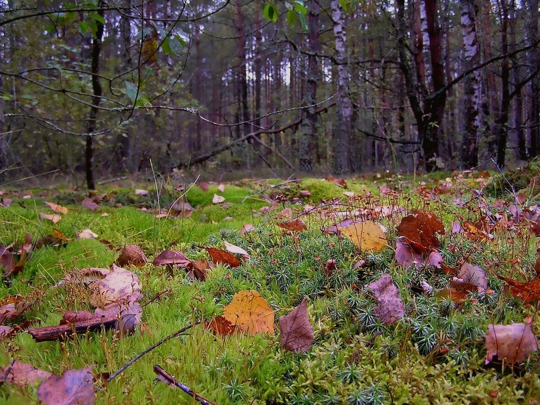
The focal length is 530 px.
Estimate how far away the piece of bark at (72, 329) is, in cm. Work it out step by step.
Edges: (31, 336), (115, 322)
Physical size ≈ 8.2 cm
Size in pixels = √((115 - 31)² + (336 - 322)²) = 85 px
Distance from the camera = focal length × physical size / size in pixels = 530 × 8.2 / 85 = 51.1 cm
